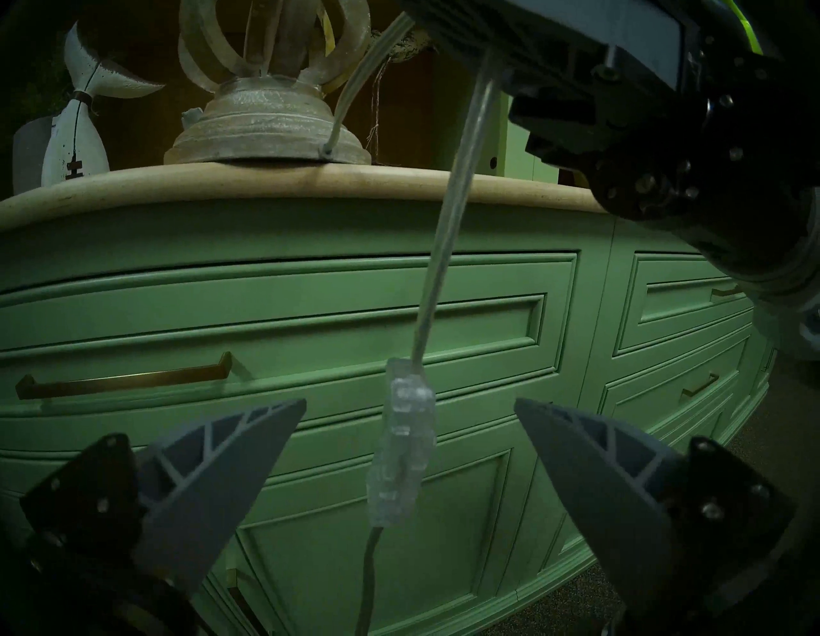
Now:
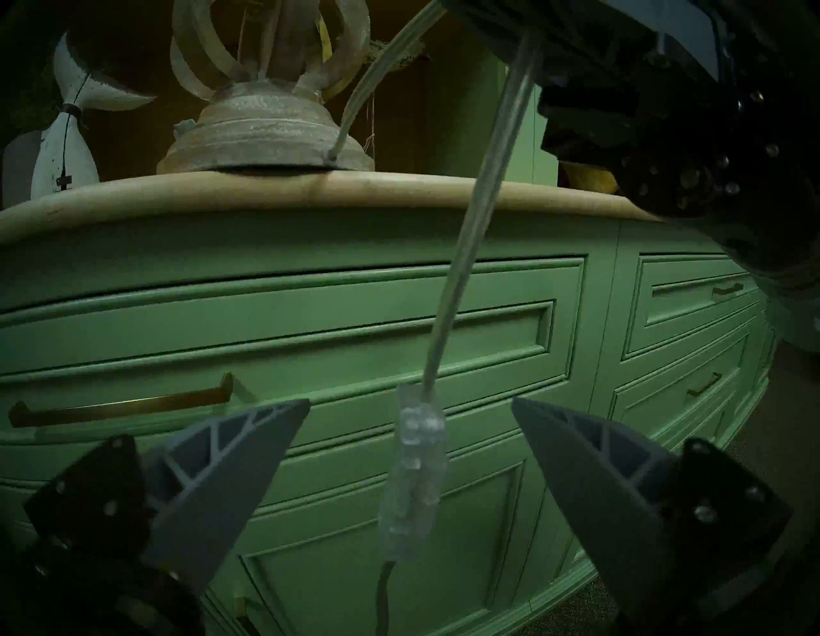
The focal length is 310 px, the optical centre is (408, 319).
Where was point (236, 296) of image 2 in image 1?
[236, 279]
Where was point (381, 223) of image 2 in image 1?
[375, 214]
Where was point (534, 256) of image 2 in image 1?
[526, 250]
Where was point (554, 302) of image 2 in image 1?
[545, 295]
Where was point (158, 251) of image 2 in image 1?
[163, 236]
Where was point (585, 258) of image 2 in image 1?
[577, 254]
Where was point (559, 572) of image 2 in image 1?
[546, 562]
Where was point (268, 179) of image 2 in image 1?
[267, 171]
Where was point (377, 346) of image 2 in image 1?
[369, 332]
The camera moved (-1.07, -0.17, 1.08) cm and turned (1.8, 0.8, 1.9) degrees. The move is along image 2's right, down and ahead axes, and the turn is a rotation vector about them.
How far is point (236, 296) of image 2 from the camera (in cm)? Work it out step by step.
In image 1: (236, 279)
Lens distortion: small
Without the rotation = (236, 279) rotated by (-1.8, -0.8, -1.9) degrees = (230, 294)
Parallax in x = 230 - 236 = -6 px, too small to triangulate
Depth ≈ 18.2 cm
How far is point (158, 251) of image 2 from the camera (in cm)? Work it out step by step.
In image 1: (163, 236)
Lens distortion: too large to triangulate
Depth ≈ 15.5 cm
